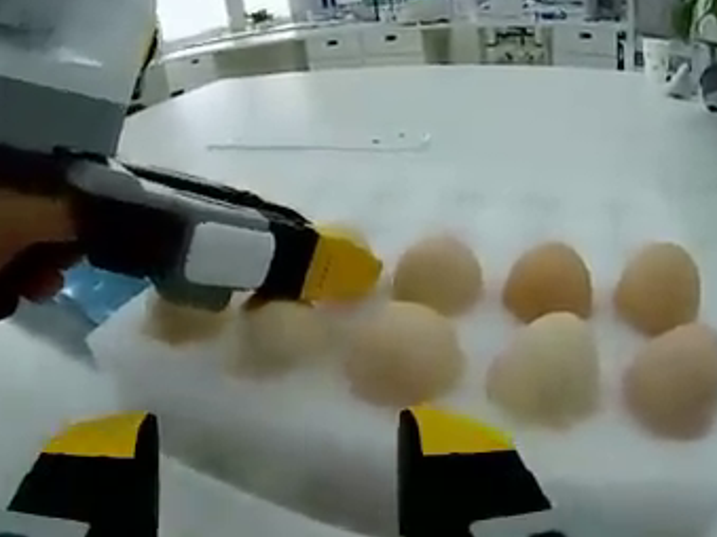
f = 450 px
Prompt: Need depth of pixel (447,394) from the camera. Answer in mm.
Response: 152 millimeters

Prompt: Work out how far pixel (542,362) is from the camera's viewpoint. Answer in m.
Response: 0.139 meters

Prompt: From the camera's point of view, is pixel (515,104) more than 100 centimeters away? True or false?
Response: false

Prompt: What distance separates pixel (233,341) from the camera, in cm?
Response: 18.3 centimeters

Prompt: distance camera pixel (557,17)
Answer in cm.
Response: 222.4 centimeters

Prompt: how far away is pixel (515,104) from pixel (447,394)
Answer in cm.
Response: 57.6 centimeters

